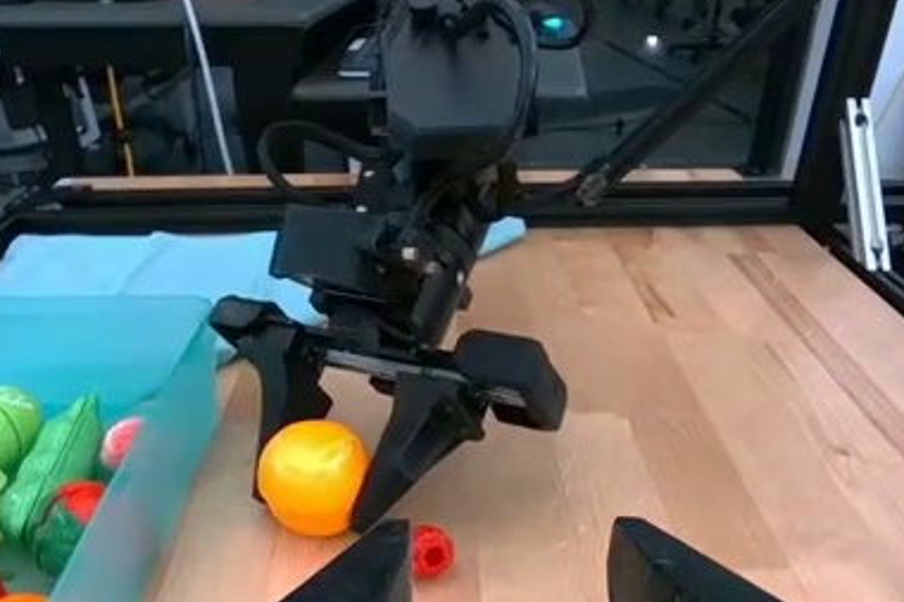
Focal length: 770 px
(1) What's the orange fruit's width? In cm, please. Format: JSON
Solution: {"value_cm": 4.8}
(2) How far does the camera sit from the orange fruit? In cm, please. Format: JSON
Solution: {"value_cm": 34.2}
